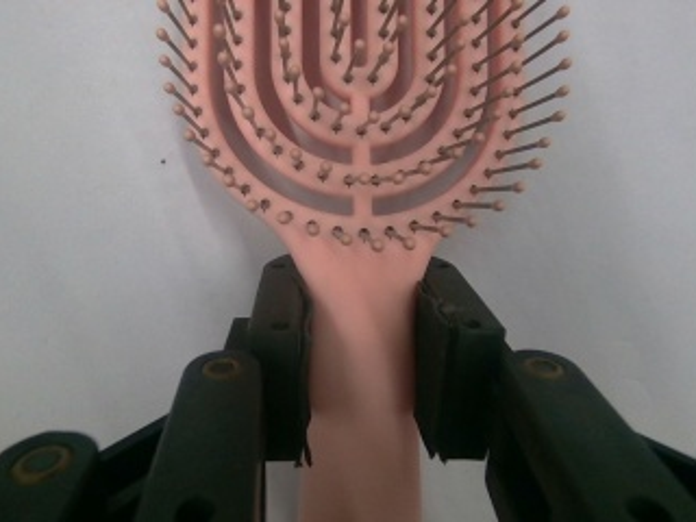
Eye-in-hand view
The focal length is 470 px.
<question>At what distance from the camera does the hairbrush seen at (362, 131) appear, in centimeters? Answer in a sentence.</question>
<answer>The hairbrush seen at (362, 131) sits 7.9 centimeters from the camera.</answer>
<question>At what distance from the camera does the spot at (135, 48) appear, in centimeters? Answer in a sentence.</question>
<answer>The spot at (135, 48) sits 10.2 centimeters from the camera.</answer>
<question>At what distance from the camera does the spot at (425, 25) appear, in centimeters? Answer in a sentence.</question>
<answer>The spot at (425, 25) sits 7.8 centimeters from the camera.</answer>
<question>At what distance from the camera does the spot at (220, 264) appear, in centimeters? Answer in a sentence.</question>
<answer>The spot at (220, 264) sits 10.9 centimeters from the camera.</answer>
